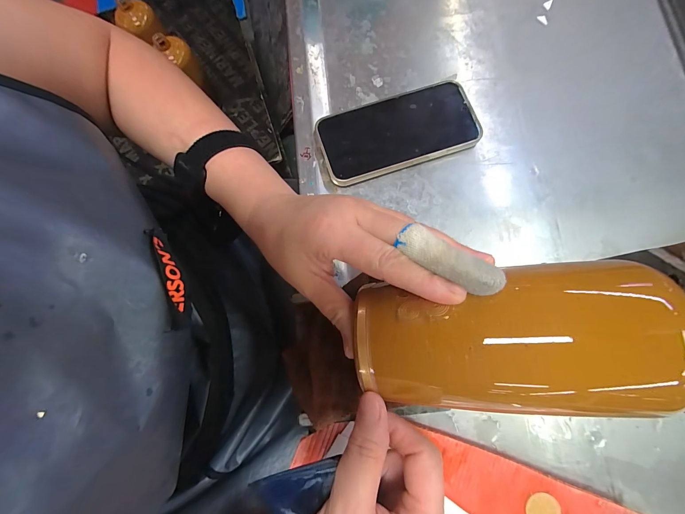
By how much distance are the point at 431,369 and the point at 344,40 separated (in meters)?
0.355

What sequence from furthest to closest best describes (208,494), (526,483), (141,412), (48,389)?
(208,494), (526,483), (141,412), (48,389)

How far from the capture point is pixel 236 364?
0.916ft

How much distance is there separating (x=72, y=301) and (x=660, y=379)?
28.8 cm

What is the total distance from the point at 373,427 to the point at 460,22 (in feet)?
1.372

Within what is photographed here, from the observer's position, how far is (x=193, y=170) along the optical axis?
0.819 ft

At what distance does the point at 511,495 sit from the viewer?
9.15 inches

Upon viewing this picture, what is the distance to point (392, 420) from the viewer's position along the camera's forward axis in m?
0.183

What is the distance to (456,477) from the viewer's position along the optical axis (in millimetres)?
238

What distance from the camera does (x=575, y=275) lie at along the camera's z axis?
0.164m

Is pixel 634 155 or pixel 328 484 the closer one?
pixel 328 484

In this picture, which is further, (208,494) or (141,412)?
(208,494)

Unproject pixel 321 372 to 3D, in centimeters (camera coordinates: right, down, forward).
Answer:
(-1.6, 8.6, 22.4)

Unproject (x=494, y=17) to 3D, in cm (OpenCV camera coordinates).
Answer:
(17.4, -27.4, 34.7)

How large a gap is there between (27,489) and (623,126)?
510mm

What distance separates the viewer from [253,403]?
0.308 m

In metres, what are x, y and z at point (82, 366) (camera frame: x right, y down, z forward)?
(-0.125, 0.053, 0.145)

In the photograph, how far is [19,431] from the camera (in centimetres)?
12.6

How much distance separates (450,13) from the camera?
0.346 m

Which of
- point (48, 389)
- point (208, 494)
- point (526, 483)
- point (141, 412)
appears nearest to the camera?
point (48, 389)

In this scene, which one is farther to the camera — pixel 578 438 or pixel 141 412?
pixel 578 438

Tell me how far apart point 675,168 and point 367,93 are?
323mm

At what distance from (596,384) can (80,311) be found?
0.261m
